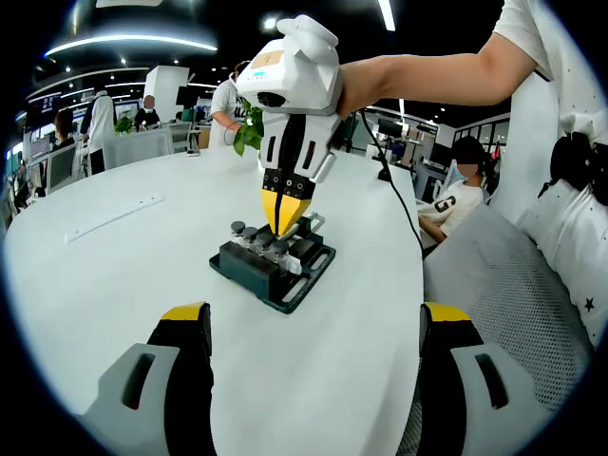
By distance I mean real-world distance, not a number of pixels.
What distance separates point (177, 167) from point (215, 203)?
17.09 inches

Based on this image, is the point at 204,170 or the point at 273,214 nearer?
the point at 273,214

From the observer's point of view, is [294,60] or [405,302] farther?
[405,302]

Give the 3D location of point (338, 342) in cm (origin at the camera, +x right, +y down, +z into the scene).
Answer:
(2.8, 12.9, 18.3)

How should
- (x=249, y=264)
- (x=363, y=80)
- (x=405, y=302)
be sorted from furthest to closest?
1. (x=405, y=302)
2. (x=249, y=264)
3. (x=363, y=80)

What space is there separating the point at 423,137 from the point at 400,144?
37.47 inches

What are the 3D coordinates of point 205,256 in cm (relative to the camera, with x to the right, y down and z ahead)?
(-16.0, 5.4, 26.9)

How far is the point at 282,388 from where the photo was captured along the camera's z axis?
0.13 meters

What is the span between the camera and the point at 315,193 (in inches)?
23.55

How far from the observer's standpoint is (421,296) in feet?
0.85

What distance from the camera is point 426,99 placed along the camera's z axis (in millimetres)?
181

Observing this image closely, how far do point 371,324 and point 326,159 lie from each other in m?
0.19

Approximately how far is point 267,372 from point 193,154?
41.92 inches

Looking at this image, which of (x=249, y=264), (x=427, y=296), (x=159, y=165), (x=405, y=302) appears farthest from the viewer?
(x=159, y=165)

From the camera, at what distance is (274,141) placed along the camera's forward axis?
0.631ft

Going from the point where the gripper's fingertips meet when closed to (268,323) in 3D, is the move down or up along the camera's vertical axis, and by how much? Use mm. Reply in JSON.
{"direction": "down", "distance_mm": 52}

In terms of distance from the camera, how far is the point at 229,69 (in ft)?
13.84

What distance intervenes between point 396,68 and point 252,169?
2.229 ft

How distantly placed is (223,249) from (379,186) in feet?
2.48

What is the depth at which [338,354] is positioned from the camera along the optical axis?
0.556ft

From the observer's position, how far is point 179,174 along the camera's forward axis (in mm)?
594

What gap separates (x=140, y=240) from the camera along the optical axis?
25.3 centimetres

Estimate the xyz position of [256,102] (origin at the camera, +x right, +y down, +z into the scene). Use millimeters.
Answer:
(-47, -101, 146)

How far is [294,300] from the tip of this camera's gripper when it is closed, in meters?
0.12

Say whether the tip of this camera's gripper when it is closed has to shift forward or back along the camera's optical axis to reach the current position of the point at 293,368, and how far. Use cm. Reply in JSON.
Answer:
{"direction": "forward", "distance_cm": 3.4}

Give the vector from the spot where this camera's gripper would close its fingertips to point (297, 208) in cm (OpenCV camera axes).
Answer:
(-1.7, -7.0, 7.5)

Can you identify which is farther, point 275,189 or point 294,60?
point 275,189
